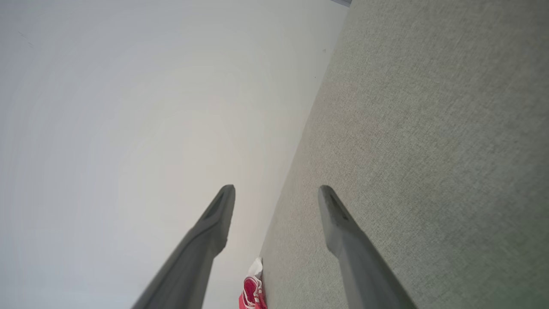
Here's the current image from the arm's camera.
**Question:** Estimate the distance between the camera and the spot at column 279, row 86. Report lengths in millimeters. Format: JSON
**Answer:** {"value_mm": 552}

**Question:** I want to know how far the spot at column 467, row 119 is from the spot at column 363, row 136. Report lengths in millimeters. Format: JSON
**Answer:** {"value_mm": 89}

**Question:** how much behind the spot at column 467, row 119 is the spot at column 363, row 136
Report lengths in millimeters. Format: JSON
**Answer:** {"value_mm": 86}

